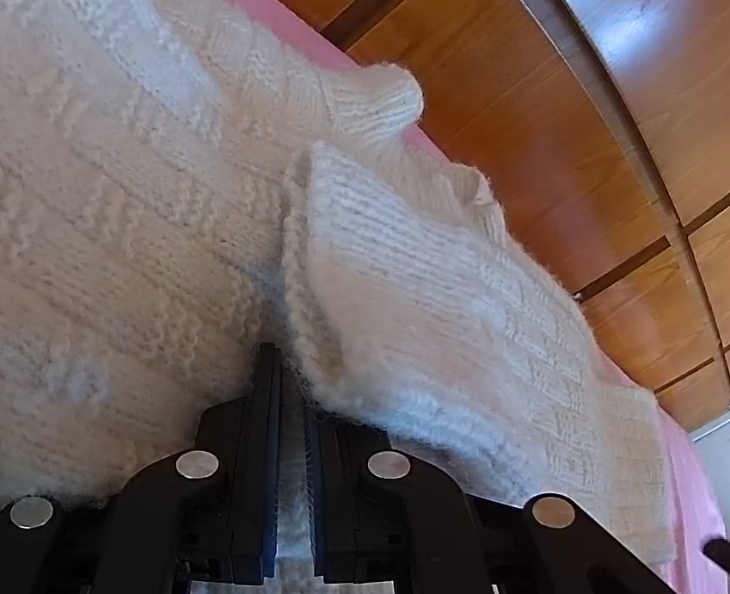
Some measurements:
### what depth is pixel <492, 182> at
Answer in centimetres.
41.5 centimetres.

### what depth is pixel <354, 539> at
Answer in centimetres.
7.2 centimetres.

### what depth is pixel <496, 10> at
Answer in centimetres.
30.3 centimetres.

### what depth is pixel <350, 432> at
Answer in centimetres.
9.4 centimetres.

